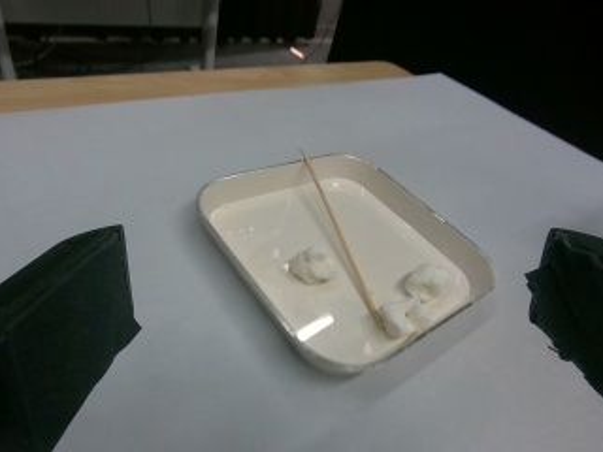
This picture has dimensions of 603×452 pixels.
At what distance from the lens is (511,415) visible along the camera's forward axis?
20.4 centimetres

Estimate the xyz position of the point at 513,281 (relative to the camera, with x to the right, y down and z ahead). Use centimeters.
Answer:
(14.6, 3.8, 28.4)

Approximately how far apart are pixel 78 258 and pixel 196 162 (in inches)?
9.57

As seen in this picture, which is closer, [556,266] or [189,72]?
[556,266]

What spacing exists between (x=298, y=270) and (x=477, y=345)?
110 mm

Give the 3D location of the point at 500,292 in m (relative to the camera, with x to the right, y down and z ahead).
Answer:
(0.131, 0.044, 0.272)

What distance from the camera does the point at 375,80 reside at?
52.9 centimetres

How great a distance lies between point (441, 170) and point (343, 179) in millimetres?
113

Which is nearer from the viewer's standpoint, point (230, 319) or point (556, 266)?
point (556, 266)

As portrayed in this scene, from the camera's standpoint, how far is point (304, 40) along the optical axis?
2478 millimetres

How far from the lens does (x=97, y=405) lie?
0.16 m

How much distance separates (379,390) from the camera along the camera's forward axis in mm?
197

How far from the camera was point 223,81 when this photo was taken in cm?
46.4

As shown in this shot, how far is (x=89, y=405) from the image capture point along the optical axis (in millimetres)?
162

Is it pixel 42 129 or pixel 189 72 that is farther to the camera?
pixel 189 72

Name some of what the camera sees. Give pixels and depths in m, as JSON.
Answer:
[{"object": "thin wooden skewer", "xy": [342, 234], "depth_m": 0.268}]

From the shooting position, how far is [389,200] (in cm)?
31.0

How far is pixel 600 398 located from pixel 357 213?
17.6 cm
